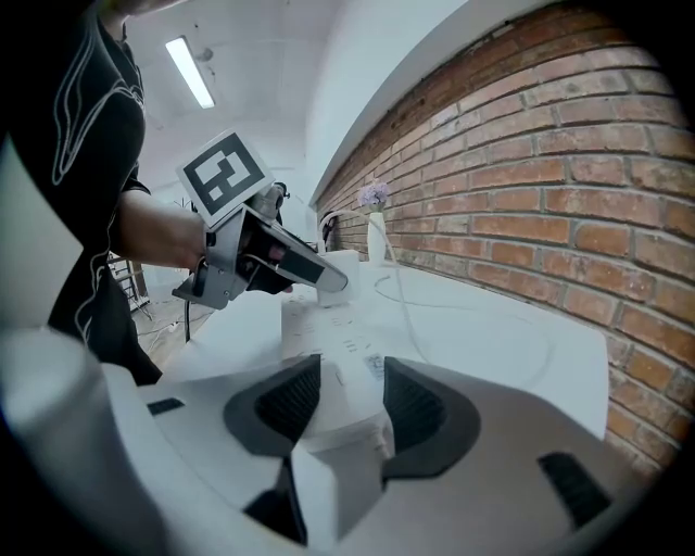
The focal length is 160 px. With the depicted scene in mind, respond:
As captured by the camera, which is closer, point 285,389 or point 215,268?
point 285,389

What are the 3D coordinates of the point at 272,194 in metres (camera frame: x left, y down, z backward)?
(0.085, -0.094, -0.161)

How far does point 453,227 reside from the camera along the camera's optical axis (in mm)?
419

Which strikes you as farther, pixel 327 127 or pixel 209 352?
pixel 327 127

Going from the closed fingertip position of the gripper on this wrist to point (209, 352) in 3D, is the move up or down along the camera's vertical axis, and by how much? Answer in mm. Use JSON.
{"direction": "down", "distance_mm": 46}

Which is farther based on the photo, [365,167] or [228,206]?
[365,167]

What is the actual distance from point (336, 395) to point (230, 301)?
35.9 centimetres

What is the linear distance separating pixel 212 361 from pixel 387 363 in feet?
0.673

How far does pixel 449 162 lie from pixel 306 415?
24.40 inches

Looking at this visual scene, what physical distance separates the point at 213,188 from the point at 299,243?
0.086 m

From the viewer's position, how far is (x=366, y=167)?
865 mm

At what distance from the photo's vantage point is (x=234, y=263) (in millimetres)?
121

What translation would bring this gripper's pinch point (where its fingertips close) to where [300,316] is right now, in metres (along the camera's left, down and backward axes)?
(0.046, -0.011, -0.067)

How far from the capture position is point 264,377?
2.89 inches

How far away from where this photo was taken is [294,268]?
15.1 centimetres

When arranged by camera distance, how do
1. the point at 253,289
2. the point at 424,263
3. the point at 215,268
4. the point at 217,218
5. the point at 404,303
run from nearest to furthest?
the point at 217,218
the point at 215,268
the point at 253,289
the point at 404,303
the point at 424,263

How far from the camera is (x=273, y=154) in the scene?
2335mm

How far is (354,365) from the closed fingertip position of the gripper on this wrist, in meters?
0.026

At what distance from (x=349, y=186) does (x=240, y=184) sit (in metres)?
1.234

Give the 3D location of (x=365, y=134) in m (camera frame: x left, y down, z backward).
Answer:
(-0.094, -0.791, -0.719)

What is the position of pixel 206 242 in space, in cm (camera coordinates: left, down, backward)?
(11.4, -2.9, -10.6)

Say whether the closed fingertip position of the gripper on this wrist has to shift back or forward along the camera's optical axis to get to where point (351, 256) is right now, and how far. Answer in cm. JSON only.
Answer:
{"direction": "forward", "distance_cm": 8.7}

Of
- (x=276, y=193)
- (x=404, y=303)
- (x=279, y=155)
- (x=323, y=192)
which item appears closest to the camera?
(x=276, y=193)

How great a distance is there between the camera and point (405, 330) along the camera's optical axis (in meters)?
0.215

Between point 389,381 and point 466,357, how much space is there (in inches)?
4.72

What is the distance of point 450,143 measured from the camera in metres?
0.357

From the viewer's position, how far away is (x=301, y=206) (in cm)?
267.1
